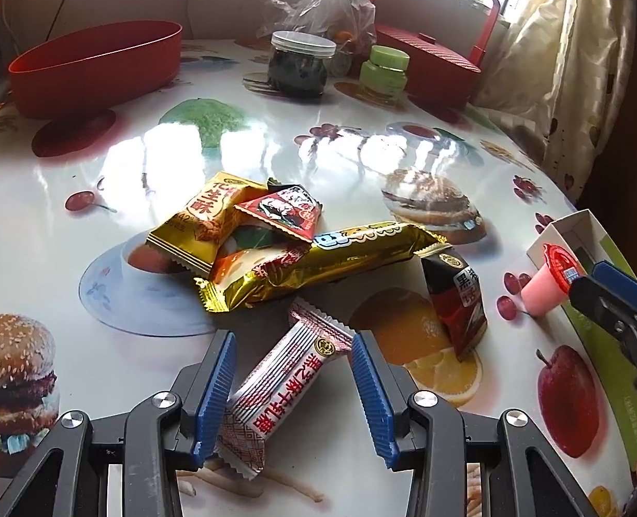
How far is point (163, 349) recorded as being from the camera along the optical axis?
12.1cm

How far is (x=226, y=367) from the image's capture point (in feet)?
0.322

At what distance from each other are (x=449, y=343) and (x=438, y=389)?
0.028 meters

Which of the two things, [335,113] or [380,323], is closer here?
[380,323]

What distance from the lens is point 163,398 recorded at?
7.3cm

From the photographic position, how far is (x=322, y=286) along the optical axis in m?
0.162

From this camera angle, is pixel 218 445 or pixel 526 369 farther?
pixel 526 369

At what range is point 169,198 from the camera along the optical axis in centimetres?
17.5

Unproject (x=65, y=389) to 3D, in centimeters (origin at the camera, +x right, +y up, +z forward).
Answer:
(-10.6, -5.7, 9.5)

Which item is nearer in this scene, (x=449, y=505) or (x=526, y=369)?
(x=449, y=505)

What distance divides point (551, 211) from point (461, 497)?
1.239 feet

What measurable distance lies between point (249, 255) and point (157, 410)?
0.266ft

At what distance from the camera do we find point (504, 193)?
289 mm

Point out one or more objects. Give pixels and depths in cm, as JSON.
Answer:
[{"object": "green jar", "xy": [384, 71], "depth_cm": 33.9}, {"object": "red oval bowl", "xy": [97, 60], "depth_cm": 18.5}, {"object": "red packet", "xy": [283, 213], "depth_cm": 15.2}, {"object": "red lidded basket", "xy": [428, 58], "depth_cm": 37.3}, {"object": "dark packet", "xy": [457, 306], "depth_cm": 15.4}, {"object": "dark jar", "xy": [299, 66], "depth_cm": 29.0}]

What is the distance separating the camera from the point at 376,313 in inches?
6.28

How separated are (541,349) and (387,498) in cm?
14.7

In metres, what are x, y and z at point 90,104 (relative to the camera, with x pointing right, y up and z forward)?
(-0.207, 0.144, 0.213)

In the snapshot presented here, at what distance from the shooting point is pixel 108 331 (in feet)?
0.385
